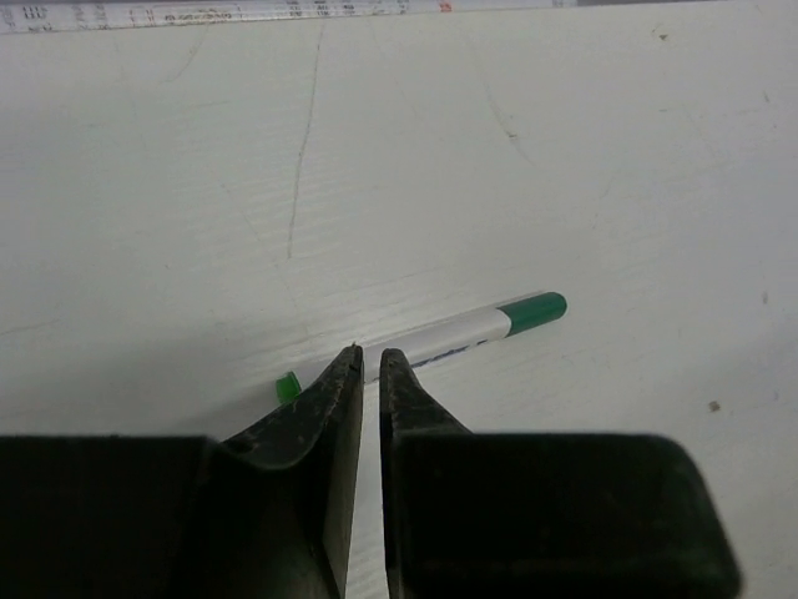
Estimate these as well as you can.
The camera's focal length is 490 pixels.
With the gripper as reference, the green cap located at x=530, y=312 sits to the right.
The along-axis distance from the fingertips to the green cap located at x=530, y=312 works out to 4.3cm.
